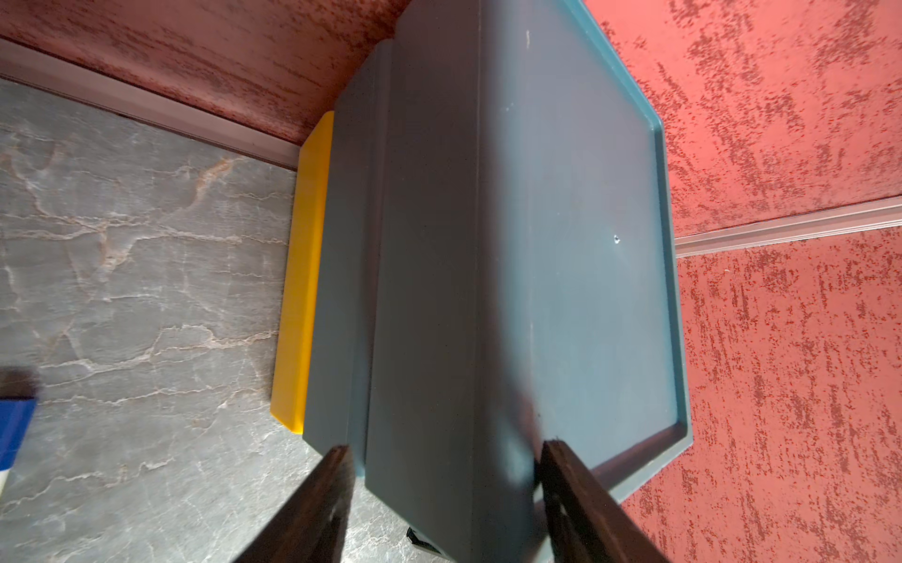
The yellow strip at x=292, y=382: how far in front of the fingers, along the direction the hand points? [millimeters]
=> Roughly 89 mm
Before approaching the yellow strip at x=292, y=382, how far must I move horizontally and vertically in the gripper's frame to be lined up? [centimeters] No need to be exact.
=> 10 cm to the left / 6 cm down
